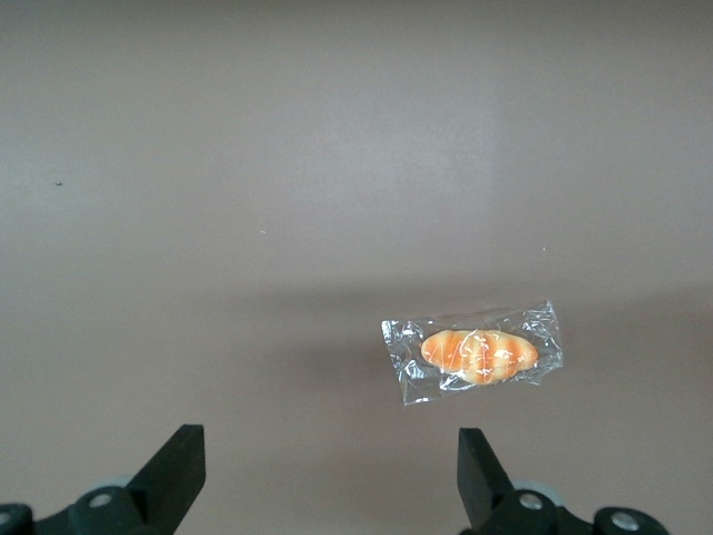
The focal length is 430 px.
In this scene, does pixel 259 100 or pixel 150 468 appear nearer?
pixel 150 468

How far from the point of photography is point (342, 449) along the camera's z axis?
0.554m

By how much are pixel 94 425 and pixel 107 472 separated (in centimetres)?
6.7

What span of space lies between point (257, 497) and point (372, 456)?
16.5 centimetres

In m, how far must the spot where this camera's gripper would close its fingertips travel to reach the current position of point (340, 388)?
0.392

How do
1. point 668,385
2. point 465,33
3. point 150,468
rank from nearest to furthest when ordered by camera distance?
point 150,468 < point 465,33 < point 668,385

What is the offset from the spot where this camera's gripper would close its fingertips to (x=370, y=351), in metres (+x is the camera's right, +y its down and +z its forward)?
(0.025, 0.044, 0.373)

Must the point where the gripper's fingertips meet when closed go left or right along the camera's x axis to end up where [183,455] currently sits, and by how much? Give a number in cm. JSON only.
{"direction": "left", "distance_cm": 4.1}

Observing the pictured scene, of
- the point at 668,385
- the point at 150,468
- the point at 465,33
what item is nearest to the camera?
the point at 150,468

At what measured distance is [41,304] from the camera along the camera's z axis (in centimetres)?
55.8

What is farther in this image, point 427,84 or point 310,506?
point 310,506

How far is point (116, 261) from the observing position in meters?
0.544

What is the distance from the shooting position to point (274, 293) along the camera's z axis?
0.536 metres

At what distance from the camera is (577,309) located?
20.19 inches

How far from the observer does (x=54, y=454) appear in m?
0.583

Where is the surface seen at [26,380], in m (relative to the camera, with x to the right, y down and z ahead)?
(-0.445, 0.143, 0.573)

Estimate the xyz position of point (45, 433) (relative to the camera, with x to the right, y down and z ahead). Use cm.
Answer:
(-42.5, 21.5, 58.0)

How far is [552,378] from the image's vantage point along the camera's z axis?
1.724 ft

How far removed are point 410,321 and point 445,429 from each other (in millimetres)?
146

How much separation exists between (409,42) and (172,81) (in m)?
0.282

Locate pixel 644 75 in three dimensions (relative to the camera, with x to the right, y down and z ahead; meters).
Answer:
(0.315, -0.220, 0.475)

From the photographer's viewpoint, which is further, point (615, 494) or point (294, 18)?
point (615, 494)

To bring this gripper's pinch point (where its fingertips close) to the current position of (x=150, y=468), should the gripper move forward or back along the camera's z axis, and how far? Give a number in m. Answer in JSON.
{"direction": "back", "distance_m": 0.047}

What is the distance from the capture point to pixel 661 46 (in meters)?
0.470

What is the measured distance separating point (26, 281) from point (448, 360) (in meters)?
0.545

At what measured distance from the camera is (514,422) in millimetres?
535

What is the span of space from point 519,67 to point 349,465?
522 millimetres
